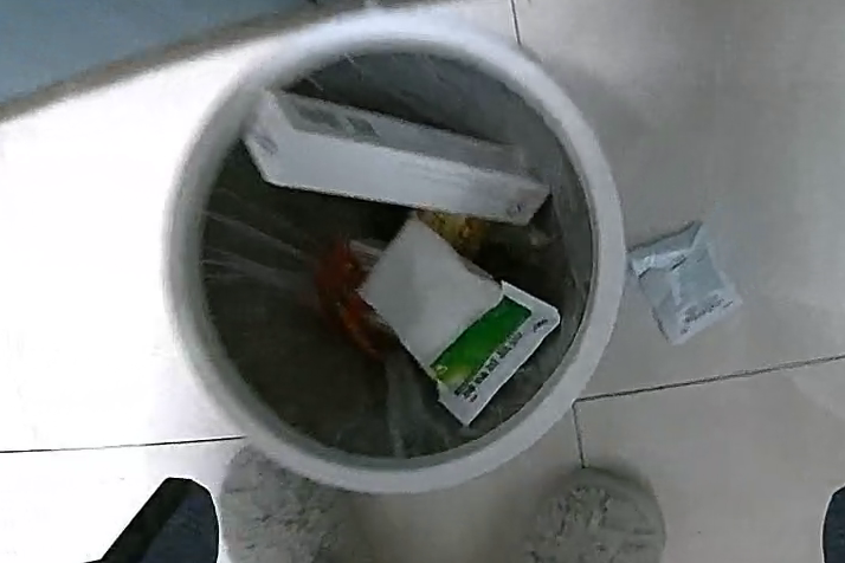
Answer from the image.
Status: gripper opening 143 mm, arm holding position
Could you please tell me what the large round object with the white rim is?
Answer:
It is a trash bin.
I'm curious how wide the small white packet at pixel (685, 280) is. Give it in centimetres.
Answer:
6.0 centimeters
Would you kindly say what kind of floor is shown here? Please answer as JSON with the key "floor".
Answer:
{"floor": "light-coloured tiles"}
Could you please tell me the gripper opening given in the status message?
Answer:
The gripper opening is 143 mm.
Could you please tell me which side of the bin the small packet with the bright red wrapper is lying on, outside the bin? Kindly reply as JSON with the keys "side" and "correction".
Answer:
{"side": "right", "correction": "The packet lying outside the bin is pale bluish-grey, not bright red."}
